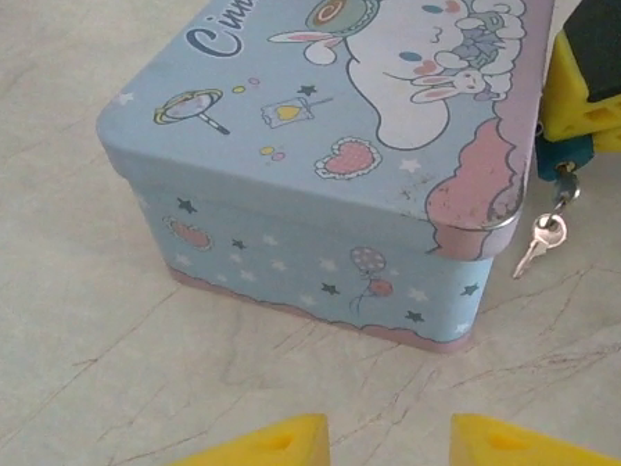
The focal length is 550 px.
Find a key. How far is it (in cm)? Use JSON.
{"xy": [545, 240], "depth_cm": 23.3}
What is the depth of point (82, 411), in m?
0.182
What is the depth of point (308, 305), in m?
0.200
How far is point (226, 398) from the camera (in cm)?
18.6
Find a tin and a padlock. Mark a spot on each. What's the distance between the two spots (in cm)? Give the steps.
Tin: at (354, 111), depth ≈ 16.9 cm
Padlock: at (560, 156), depth ≈ 21.2 cm
Gap in the image plane ≈ 7.8 cm
Depth gap = 21.2 − 16.9 = 4.3 cm
Total distance = √(gap in the image plane² + depth gap²) = √(7.8² + 4.3²) = 8.9 cm
